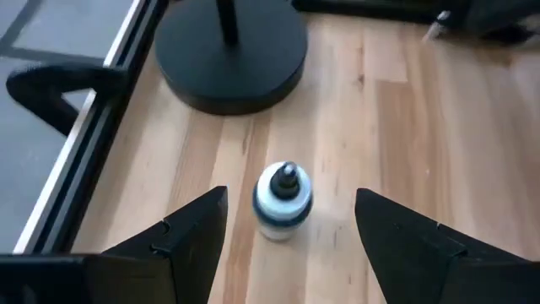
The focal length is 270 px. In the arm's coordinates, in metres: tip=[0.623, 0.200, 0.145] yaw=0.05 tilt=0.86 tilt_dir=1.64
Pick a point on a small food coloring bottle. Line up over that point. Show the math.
Small food coloring bottle: at (283, 201)
Spot straight below the gripper: (290, 254)
Error right in the image ~ -0.006 m
Error up in the image ~ 0.014 m
Image right, in the arm's axes = (cos(yaw), sin(yaw)) = (cos(0.05), sin(0.05)) = (0.999, 0.050)
Image up, in the arm's axes = (-sin(yaw), cos(yaw)) = (-0.050, 0.999)
Move = error right * image right + error up * image up = -0.006 * (0.999, 0.050) + 0.014 * (-0.050, 0.999) = (-0.007, 0.014) m
Goal = tip + move = (0.623, 0.200) + (-0.007, 0.014) = (0.616, 0.214) m
Distance to move = sqrt((-0.007)**2 + 0.014**2) = 0.016 m
Already lined up (within 0.02 m)? 0.016 < 0.02, so yes
